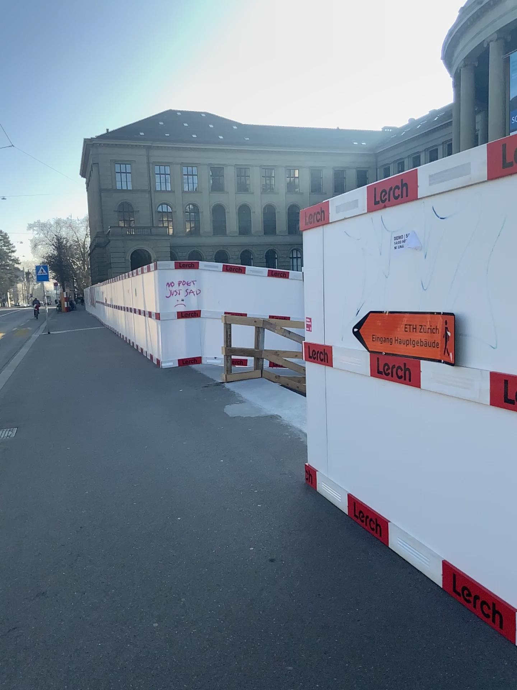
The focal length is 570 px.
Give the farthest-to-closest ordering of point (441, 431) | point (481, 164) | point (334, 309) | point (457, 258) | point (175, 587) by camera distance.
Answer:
point (334, 309), point (175, 587), point (441, 431), point (457, 258), point (481, 164)

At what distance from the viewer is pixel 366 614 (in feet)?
8.69

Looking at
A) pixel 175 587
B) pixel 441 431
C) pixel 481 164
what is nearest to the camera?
pixel 481 164

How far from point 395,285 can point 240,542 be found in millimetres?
1787

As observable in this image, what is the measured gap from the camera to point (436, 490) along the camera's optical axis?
288 cm

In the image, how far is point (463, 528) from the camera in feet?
8.87

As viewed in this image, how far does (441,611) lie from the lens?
2643 mm

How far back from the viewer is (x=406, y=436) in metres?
3.11

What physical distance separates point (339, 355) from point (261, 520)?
1206 mm

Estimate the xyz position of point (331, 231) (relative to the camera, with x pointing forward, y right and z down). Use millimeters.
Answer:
(3809, 492, -703)

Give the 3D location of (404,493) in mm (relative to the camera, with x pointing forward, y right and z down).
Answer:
(3186, 817, 868)

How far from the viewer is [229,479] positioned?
15.1 ft

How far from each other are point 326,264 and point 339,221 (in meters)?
0.34

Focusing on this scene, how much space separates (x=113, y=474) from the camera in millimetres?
4828

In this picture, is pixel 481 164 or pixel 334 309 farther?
pixel 334 309

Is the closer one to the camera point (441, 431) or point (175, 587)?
point (441, 431)

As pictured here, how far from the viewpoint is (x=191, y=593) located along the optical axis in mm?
2939

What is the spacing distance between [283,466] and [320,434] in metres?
0.88

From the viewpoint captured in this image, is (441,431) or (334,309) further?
(334,309)

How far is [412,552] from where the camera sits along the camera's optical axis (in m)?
3.12

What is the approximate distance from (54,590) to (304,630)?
1.38m

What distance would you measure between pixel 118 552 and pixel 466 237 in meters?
2.61

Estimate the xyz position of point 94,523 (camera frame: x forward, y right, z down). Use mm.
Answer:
(3844, -1097, 1246)
